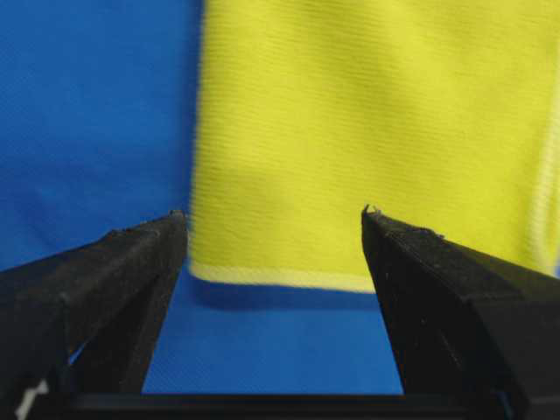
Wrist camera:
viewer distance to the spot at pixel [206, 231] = 18.4 cm
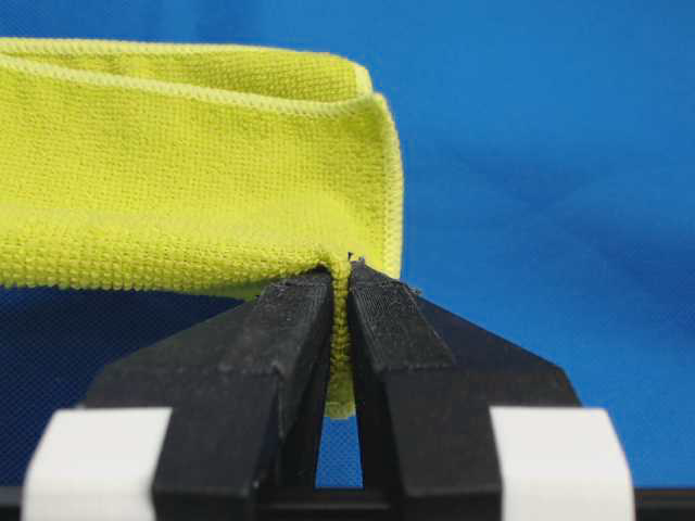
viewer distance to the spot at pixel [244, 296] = 14.6 cm
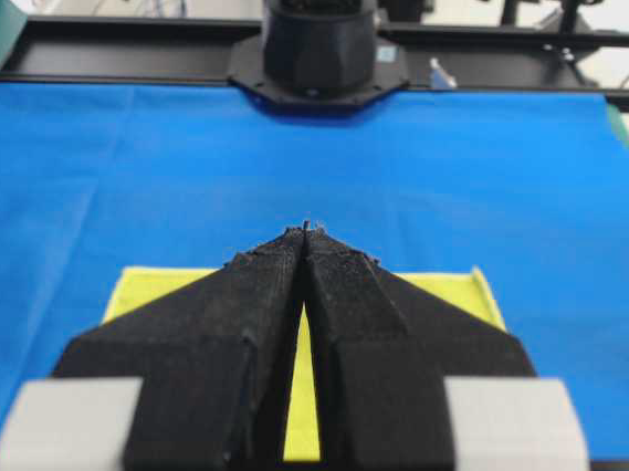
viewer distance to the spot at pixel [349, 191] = 64.1 cm
